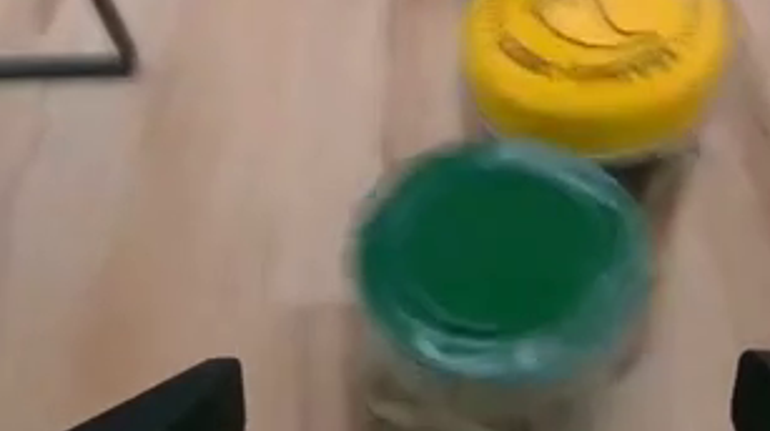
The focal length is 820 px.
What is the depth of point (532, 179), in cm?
12.8
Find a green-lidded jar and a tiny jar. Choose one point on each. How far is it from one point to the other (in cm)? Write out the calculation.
Green-lidded jar: pixel (502, 246), depth ≈ 12.2 cm
Tiny jar: pixel (598, 38), depth ≈ 14.1 cm
Gap in the image plane ≈ 4.1 cm
Depth gap = 14.1 - 12.2 = 1.9 cm
Total distance = sqrt(gap in the image plane^2 + depth gap^2) = sqrt(4.1^2 + 1.9^2) = 4.5 cm
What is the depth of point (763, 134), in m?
0.273
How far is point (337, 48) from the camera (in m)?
0.314
